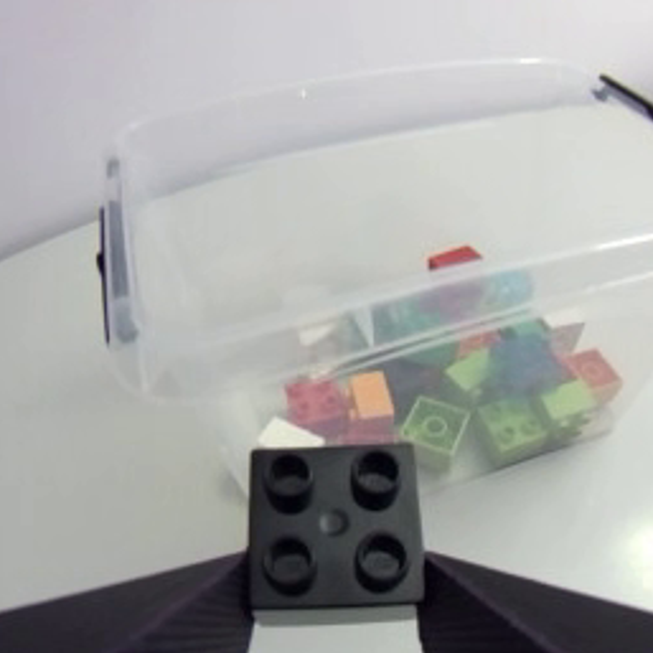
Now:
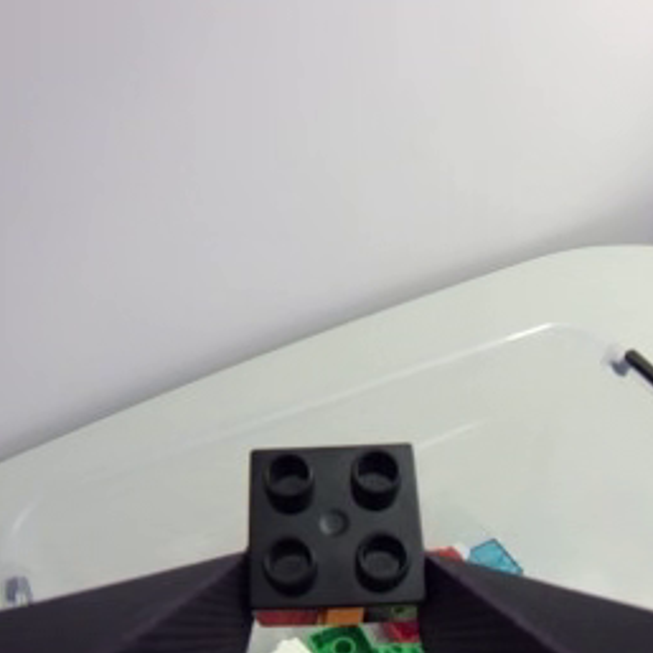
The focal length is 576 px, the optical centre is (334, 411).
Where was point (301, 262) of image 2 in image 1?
[356, 74]
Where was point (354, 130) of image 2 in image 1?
out of view
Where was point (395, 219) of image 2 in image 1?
[440, 47]
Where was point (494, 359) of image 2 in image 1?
[497, 71]
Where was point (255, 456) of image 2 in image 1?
on the gripper
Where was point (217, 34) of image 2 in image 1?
out of view
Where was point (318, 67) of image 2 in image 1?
out of view
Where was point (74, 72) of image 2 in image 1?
out of view
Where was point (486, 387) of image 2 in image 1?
[492, 93]
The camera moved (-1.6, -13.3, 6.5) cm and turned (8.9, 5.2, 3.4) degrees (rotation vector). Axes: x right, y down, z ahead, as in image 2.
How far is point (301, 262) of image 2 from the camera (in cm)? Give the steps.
In image 1: (356, 74)
Lens distortion: too large to triangulate
Depth by eye ≈ 52.0 cm
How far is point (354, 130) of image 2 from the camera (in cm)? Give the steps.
In image 1: out of view, so can't triangulate
Depth by eye ≈ 45.8 cm
